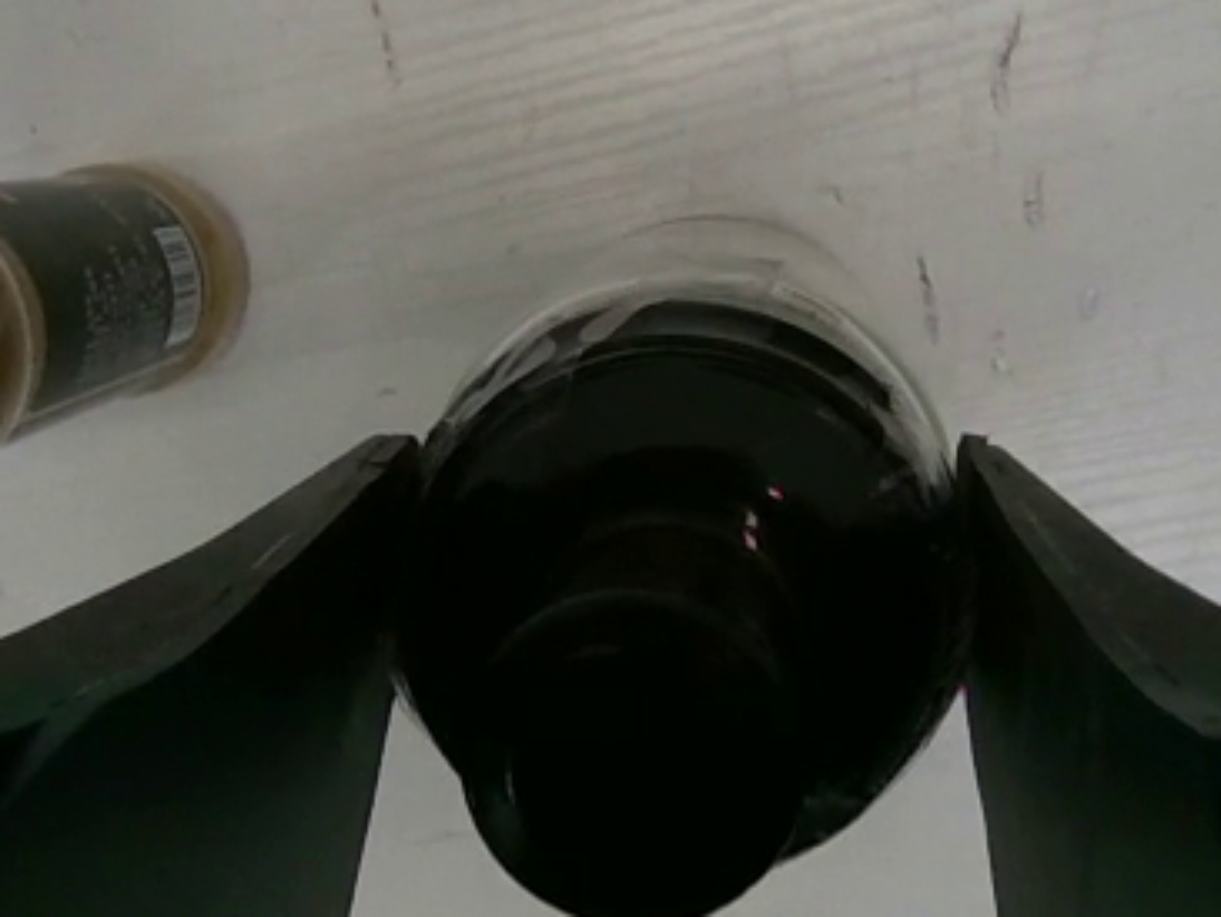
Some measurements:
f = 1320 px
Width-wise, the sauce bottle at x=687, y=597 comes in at 5.7 cm.
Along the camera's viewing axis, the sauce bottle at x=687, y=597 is 10.1 cm out.
